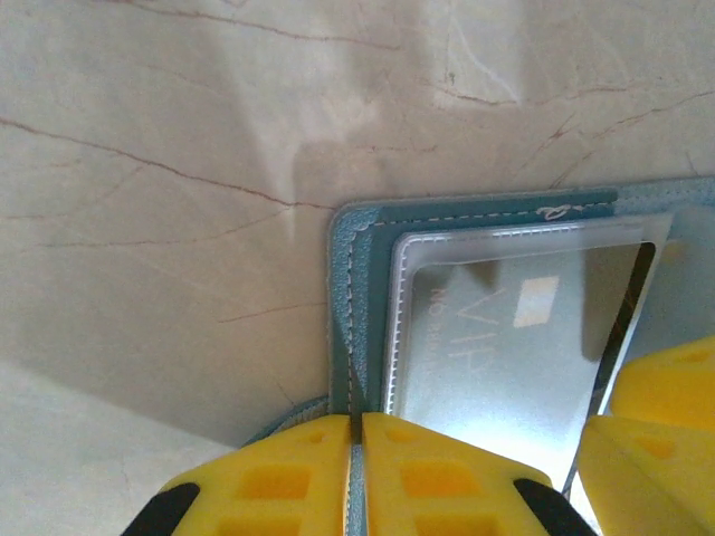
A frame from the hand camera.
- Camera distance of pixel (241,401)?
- 8.5 cm
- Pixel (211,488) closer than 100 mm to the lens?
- Yes
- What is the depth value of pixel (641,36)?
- 7.7 cm
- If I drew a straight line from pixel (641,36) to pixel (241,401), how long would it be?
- 10.0 cm
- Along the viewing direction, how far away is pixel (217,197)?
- 6.7 cm
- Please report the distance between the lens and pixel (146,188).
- 6.4 cm
